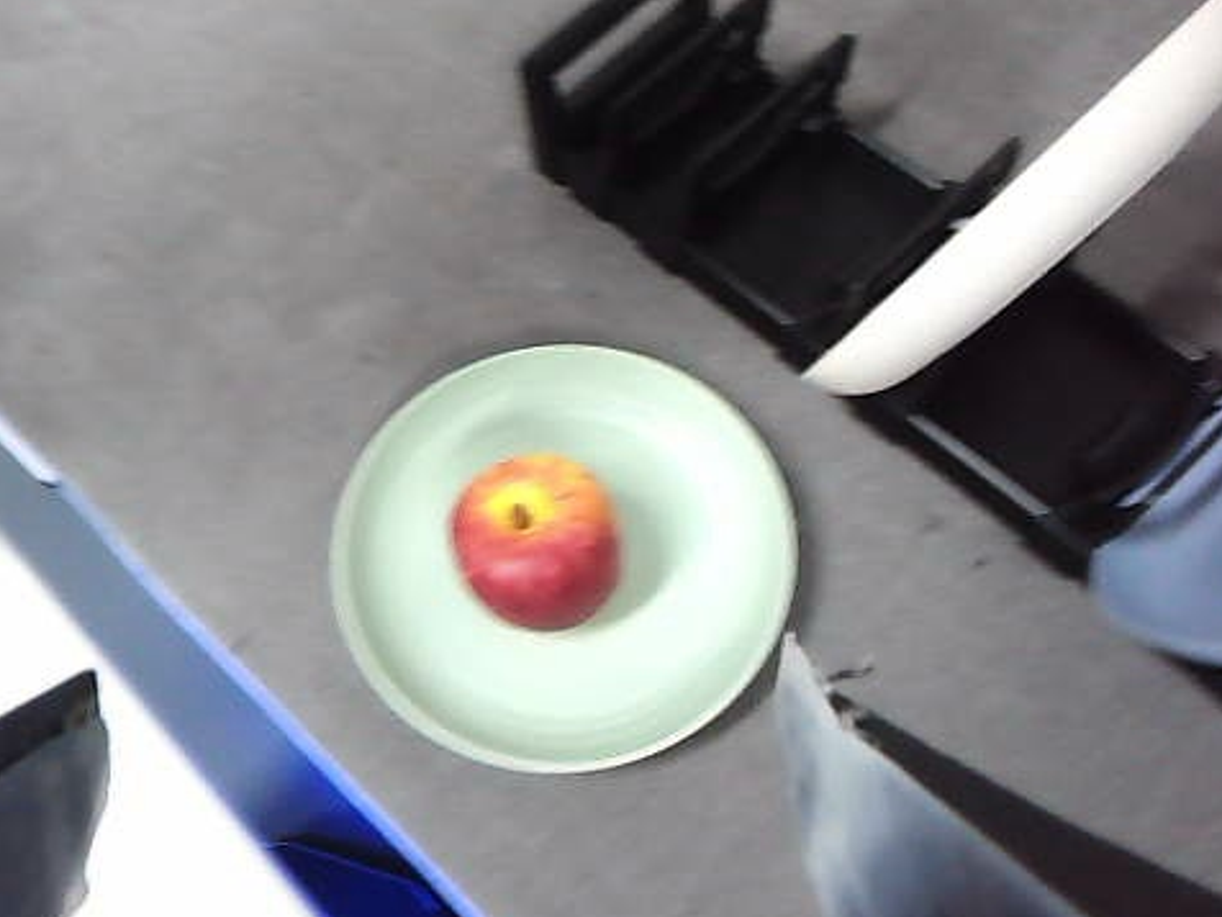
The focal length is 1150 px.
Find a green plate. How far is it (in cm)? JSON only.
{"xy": [599, 694], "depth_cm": 49.5}
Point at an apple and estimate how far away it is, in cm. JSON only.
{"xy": [537, 532], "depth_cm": 46.4}
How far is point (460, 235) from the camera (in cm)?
61.0
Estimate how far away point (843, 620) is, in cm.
49.6
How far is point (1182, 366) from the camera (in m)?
0.496
